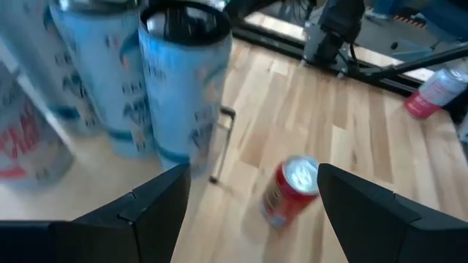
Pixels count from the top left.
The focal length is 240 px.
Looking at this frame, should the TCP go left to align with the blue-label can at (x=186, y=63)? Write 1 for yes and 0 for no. 1
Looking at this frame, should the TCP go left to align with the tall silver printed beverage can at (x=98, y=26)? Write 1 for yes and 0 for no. 1
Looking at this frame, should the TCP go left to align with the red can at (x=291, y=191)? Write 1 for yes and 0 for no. 0
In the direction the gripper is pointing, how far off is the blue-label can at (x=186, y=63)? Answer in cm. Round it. 4 cm
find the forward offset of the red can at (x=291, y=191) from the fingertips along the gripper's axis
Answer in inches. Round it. 6 in
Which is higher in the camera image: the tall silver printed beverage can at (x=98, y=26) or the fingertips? the tall silver printed beverage can at (x=98, y=26)
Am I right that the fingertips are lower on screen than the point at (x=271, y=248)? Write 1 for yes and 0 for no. 0
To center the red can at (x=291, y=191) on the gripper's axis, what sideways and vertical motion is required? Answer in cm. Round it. right by 6 cm; down by 11 cm
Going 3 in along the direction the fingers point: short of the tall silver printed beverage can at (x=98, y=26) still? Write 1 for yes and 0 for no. 0
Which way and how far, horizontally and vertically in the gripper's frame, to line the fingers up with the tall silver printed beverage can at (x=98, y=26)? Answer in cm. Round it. left by 9 cm; up by 7 cm
